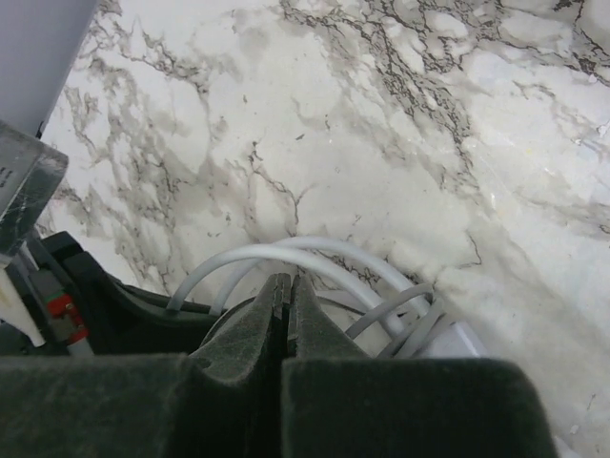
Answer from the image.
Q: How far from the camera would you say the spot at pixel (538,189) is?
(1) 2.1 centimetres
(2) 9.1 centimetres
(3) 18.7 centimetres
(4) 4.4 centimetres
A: (3) 18.7 centimetres
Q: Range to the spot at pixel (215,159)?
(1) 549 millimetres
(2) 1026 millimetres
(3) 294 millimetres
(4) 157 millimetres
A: (3) 294 millimetres
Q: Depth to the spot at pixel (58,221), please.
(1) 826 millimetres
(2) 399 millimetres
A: (2) 399 millimetres
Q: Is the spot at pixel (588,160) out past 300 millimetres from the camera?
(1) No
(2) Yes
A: (1) No
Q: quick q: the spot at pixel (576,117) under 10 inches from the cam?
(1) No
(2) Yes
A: (2) Yes
